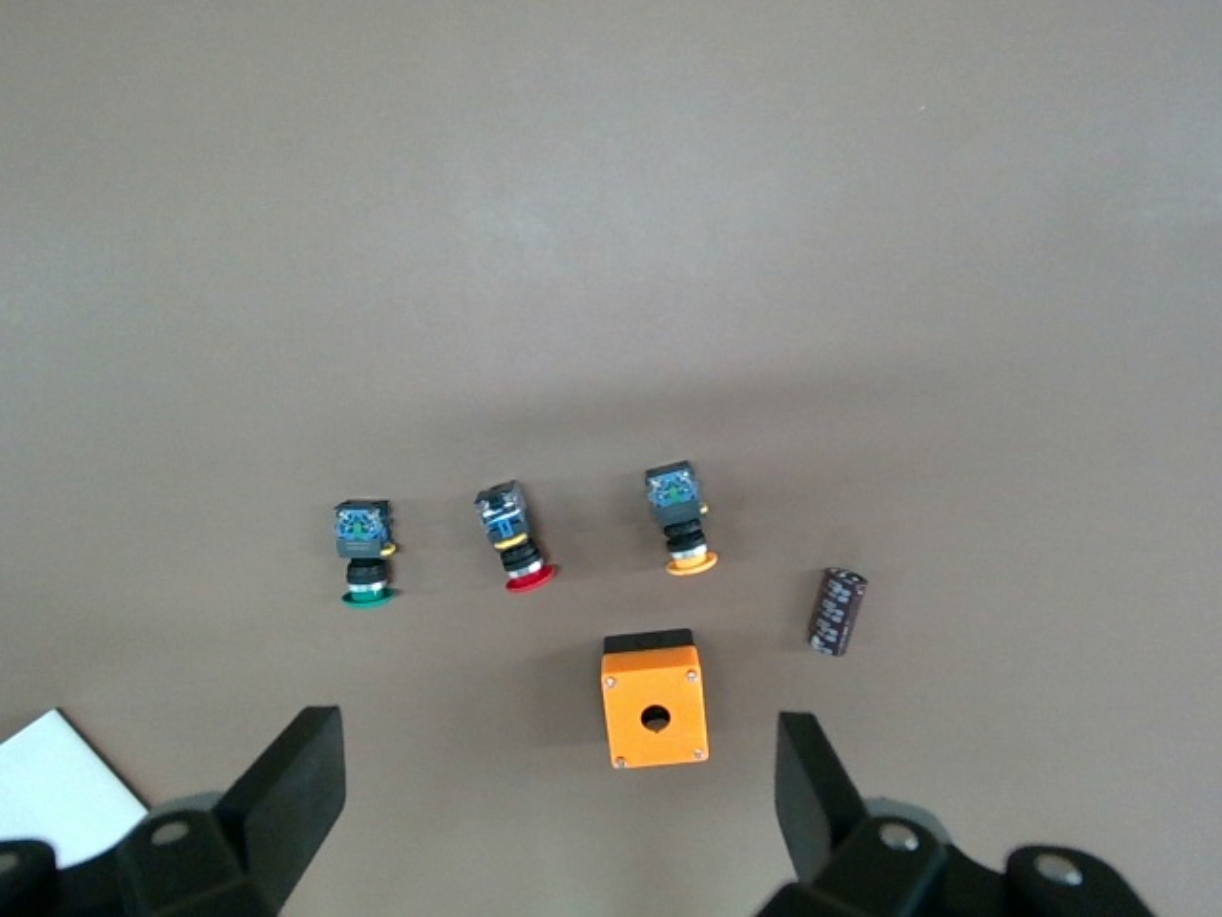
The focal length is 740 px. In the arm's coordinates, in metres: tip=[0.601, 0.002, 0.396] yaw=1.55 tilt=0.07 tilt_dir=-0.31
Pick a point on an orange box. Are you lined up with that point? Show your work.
Orange box: pixel (652, 669)
Going straight down, the gripper lands at: (607, 443)
Gap right in the image: about 0.032 m
Gap up in the image: about -0.157 m
Image right, in the arm's axes = (cos(yaw), sin(yaw)) = (cos(1.55), sin(1.55)) = (0.021, 1.000)
Image up, in the arm's axes = (-sin(yaw), cos(yaw)) = (-1.000, 0.021)
Move = gap right * image right + gap up * image up = 0.032 * (0.021, 1.000) + (-0.157) * (-1.000, 0.021) = (0.158, 0.029) m
New position = tip + move = (0.601, 0.002) + (0.158, 0.029) = (0.759, 0.031) m
Distance to move = sqrt(0.158^2 + 0.029^2) = 0.161 m
Lined up (within 0.02 m)? 0.161 >= 0.02, so no
